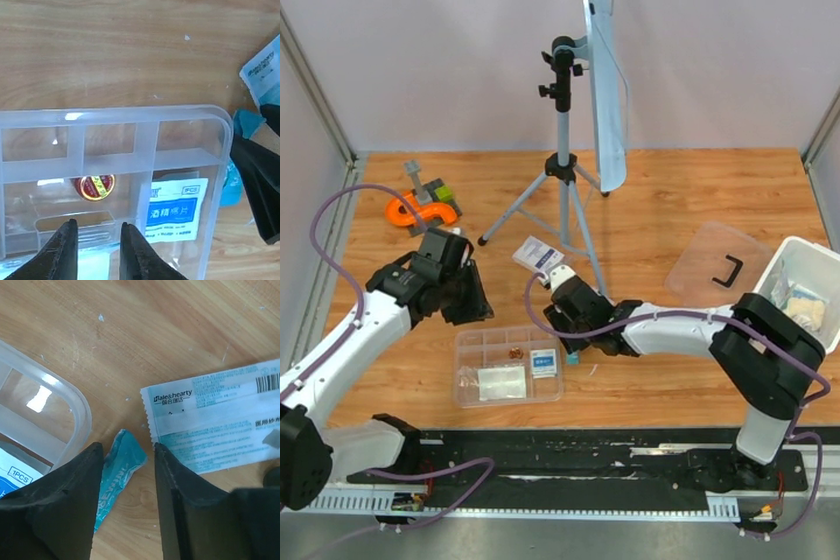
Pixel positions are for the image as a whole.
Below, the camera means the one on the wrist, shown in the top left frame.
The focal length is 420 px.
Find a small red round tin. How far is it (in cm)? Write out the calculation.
Position in the image: (93, 186)
Edges: (75, 190), (113, 187)
Span in pixels = √((113 - 75)² + (190 - 187)²) = 38 px
Actual span ≈ 2.5 cm
Distance from the camera = focal length × actual span / span in pixels = 420 × 2.5 / 38 = 27.6 cm
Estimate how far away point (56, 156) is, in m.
0.26
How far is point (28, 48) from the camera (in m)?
0.23
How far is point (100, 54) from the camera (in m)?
0.24
